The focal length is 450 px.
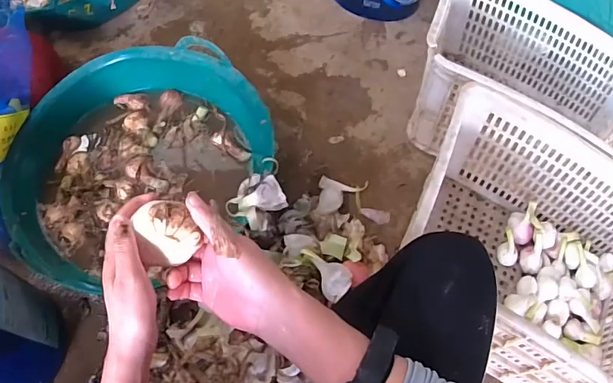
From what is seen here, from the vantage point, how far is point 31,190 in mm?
818

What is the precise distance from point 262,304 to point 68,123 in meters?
0.773

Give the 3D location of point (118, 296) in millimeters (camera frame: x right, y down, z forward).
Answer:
(-147, 83, 328)

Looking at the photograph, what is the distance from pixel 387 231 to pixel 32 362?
771 millimetres

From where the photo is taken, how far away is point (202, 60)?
890mm

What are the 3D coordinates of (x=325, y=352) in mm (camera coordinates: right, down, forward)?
(20, 124, 341)

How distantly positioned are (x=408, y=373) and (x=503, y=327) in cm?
33.7

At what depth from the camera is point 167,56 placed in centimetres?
91.6

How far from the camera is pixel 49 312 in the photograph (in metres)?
0.761

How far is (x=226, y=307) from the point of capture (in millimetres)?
381

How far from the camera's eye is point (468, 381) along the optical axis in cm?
42.2

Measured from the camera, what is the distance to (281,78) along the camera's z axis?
44.77 inches

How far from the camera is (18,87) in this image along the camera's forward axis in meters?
0.812

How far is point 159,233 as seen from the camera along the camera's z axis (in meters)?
0.357

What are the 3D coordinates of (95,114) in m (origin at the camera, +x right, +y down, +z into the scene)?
(-0.468, -0.187, 0.947)
